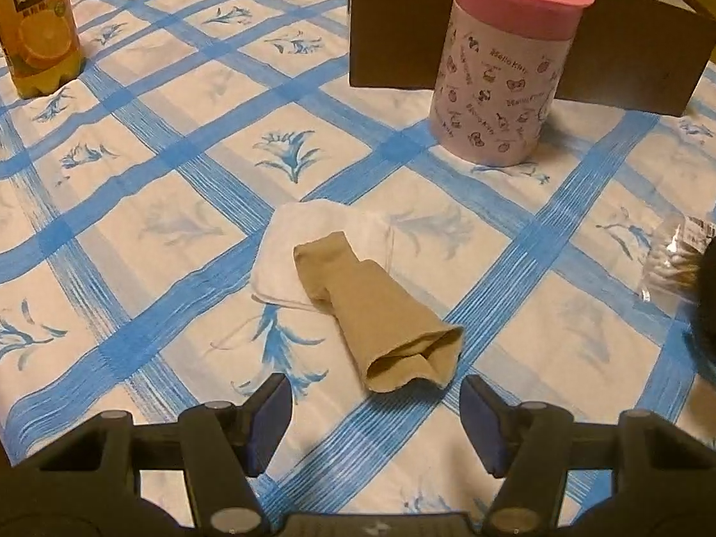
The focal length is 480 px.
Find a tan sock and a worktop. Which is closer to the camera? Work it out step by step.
Tan sock: pixel (389, 316), depth ≈ 21.5 cm
Worktop: pixel (134, 220), depth ≈ 27.2 cm
Depths: 21.5 < 27.2
Answer: tan sock
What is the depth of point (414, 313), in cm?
22.0
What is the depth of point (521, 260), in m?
0.270
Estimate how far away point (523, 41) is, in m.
0.244
